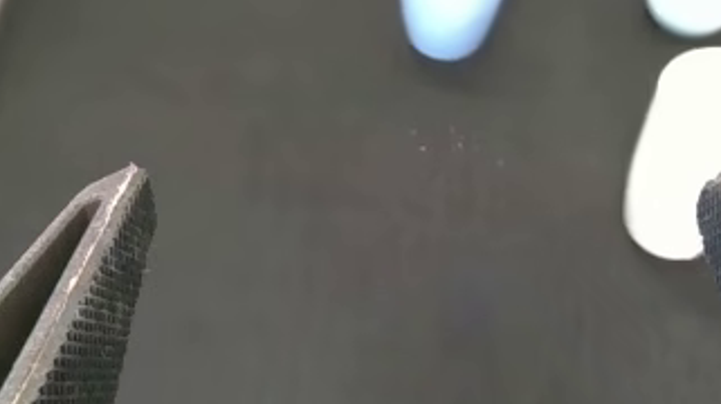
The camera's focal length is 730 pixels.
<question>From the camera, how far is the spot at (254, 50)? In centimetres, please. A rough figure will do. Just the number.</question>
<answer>53</answer>
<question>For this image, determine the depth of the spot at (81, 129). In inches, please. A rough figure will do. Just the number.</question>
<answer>19</answer>
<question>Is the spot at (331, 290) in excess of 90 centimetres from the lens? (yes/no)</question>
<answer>No.</answer>
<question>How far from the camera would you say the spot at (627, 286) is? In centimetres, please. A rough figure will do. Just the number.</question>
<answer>41</answer>
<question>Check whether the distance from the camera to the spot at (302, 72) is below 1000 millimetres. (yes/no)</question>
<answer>Yes.</answer>
